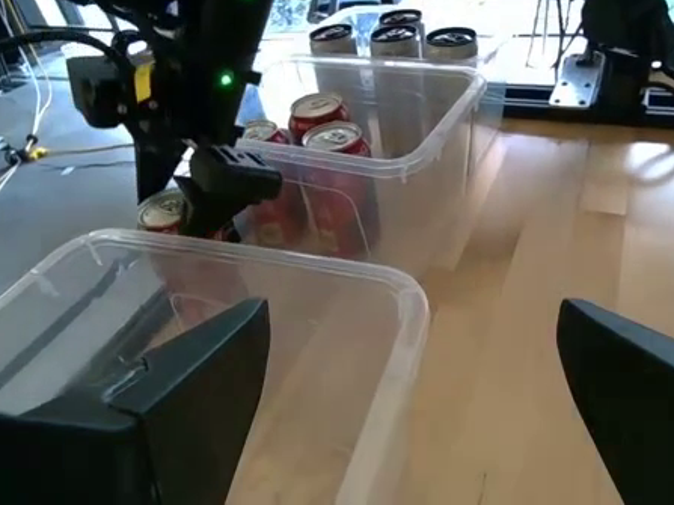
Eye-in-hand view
[request] lateral offset of the red soda can at (279, 216) from the gripper fingers?
(A) right 0.09m
(B) left 0.09m
[reply] B
[request] Along the approach axis only, how far from the fingertips to the red soda can at (279, 216)?
(A) 0.50m
(B) 0.16m
(C) 0.34m
(D) 0.23m
[reply] C
